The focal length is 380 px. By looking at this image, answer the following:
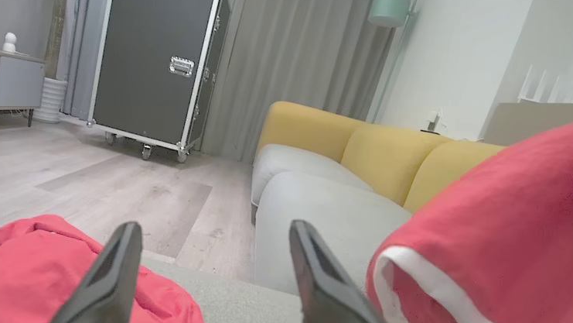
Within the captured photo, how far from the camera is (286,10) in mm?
3679

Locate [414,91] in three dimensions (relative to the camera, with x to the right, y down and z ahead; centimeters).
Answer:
(88.2, -48.1, 294.9)

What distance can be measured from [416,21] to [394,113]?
0.793 m

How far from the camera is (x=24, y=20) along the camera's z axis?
8.863ft

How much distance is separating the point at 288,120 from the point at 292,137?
0.429 feet

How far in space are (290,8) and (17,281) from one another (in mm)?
3769

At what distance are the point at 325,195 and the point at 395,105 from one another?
2159mm

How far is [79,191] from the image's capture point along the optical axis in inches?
62.68

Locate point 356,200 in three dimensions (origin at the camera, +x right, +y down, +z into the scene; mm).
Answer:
(235, 137, 1367)

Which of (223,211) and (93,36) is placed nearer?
(223,211)

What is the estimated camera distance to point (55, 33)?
9.236ft

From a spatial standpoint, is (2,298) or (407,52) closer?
(2,298)

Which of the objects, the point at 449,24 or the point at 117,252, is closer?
the point at 117,252

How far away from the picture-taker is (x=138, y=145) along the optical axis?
3.010m

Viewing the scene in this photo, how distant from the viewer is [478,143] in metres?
1.562

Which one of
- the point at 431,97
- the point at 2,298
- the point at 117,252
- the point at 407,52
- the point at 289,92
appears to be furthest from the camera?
the point at 289,92

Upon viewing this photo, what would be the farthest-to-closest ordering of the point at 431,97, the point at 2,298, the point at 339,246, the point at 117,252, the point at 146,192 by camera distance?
the point at 431,97 > the point at 146,192 > the point at 339,246 > the point at 2,298 > the point at 117,252

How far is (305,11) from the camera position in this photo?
369.9 cm

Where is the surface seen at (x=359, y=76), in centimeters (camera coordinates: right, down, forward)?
(65.7, -78.3, 382.8)

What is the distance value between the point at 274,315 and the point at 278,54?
3511mm

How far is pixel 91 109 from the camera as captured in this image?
248.8cm

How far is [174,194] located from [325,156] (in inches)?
51.57

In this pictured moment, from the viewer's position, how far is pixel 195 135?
117.46 inches
